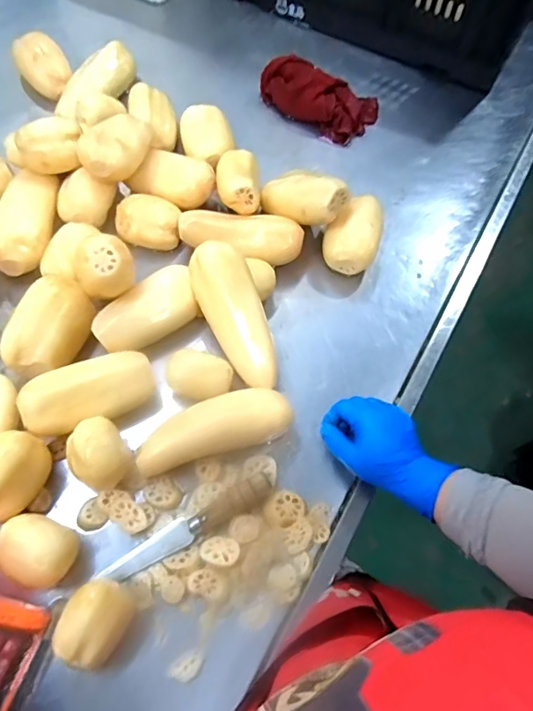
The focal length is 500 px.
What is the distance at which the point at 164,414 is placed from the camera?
25.60 inches

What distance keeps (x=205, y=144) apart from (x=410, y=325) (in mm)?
416

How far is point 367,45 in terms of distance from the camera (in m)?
0.973

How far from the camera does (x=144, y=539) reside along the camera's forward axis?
1.830 ft

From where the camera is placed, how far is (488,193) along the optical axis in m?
0.796

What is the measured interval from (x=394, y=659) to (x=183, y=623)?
33.1cm

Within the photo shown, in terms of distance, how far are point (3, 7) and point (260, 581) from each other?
115.6cm

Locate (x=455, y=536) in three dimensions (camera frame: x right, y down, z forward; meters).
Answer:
(0.178, 0.170, 0.475)

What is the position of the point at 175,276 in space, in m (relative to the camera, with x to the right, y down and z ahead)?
(-0.117, -0.101, 0.651)

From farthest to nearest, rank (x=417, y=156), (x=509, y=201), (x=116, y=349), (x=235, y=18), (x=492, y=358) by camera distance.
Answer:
(x=492, y=358) → (x=235, y=18) → (x=417, y=156) → (x=509, y=201) → (x=116, y=349)

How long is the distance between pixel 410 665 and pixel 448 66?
99.9cm

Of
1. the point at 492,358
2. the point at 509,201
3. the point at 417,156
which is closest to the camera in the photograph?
the point at 509,201

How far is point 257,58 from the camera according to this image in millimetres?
956

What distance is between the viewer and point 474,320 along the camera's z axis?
1.510 metres

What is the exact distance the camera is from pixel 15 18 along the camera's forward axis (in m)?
0.991

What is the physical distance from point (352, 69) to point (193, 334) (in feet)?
2.072

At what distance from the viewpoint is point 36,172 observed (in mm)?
711

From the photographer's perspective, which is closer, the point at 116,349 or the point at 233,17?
the point at 116,349

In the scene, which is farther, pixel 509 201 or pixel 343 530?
pixel 509 201

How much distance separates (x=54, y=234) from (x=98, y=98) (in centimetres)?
24.7

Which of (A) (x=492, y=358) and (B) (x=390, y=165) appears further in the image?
(A) (x=492, y=358)

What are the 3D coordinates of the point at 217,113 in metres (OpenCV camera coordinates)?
(-0.078, -0.386, 0.806)

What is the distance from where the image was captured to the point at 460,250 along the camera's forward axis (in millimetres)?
741
